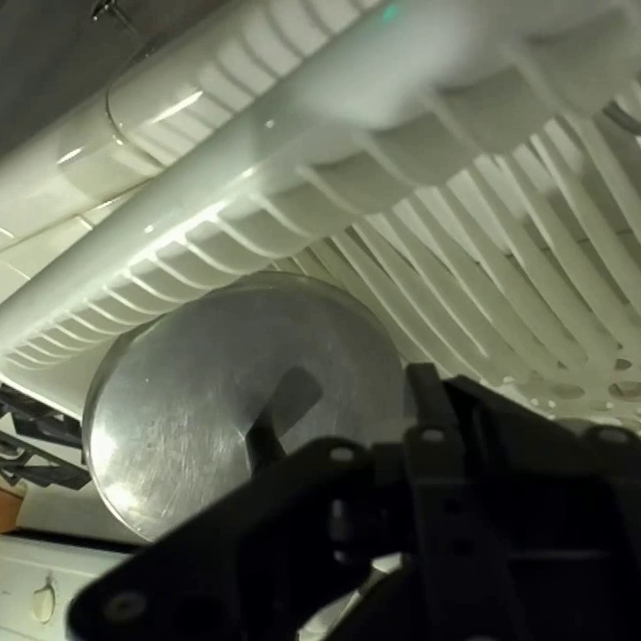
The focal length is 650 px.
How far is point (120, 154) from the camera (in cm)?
31.1
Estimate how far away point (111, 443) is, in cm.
29.6
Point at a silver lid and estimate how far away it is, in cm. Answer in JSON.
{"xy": [170, 409], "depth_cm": 29.5}
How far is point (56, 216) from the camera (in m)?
0.38
